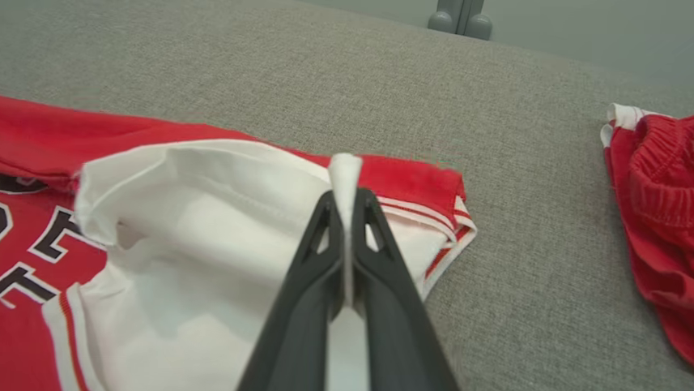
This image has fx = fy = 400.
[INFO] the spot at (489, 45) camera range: 31.0 centimetres.
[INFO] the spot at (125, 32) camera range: 31.2 centimetres.
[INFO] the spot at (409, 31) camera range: 31.9 centimetres.
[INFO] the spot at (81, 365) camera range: 14.3 centimetres.
